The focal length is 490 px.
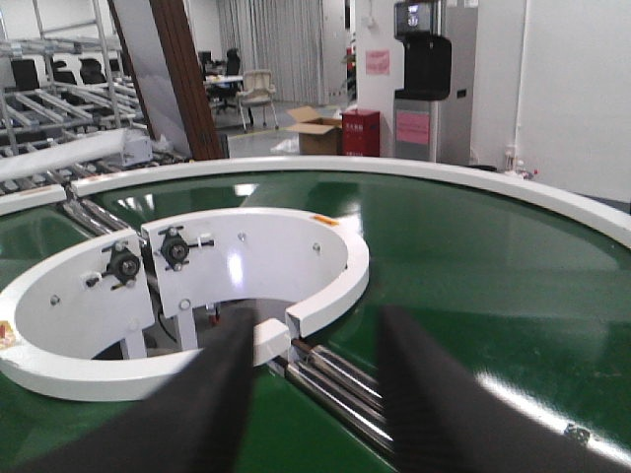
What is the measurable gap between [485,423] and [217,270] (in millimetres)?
1102

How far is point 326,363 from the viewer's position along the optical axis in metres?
0.665

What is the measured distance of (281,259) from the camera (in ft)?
3.741

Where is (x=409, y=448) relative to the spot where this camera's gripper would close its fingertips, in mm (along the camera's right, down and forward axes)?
(19, 17, -20)

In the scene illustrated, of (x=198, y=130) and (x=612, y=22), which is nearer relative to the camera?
(x=198, y=130)

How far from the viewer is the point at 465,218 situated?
1149 mm

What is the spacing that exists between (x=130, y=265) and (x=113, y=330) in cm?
14.5

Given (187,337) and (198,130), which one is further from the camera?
(198,130)

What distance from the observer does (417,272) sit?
2.954 ft

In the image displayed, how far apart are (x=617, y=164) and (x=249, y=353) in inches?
144.88

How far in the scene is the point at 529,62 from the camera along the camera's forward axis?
334.2 cm

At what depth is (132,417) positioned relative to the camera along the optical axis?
0.313 feet

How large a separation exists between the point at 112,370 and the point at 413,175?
1.084 meters

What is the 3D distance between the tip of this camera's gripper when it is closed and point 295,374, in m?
0.557

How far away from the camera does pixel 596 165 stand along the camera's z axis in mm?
3274

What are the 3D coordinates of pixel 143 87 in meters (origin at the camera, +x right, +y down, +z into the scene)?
(-0.790, -0.618, 2.264)

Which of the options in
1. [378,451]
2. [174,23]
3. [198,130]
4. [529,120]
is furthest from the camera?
[529,120]

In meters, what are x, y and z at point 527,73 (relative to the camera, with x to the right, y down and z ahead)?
(1.459, -1.012, 3.367)

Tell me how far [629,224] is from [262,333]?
2.520 feet

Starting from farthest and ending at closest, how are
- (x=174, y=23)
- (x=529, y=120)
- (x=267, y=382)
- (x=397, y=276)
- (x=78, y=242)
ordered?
(x=529, y=120) → (x=174, y=23) → (x=78, y=242) → (x=397, y=276) → (x=267, y=382)

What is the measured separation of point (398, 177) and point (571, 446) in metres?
1.447

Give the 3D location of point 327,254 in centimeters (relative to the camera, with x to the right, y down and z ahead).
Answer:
(2.8, 7.2, 103.0)

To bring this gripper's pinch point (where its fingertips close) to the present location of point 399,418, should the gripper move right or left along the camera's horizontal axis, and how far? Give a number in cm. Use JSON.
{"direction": "right", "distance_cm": 1.8}

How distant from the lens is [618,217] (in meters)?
1.011

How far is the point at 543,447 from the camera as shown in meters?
0.087

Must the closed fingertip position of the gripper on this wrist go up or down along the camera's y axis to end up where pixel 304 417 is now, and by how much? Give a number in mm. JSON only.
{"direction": "down", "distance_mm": 198}
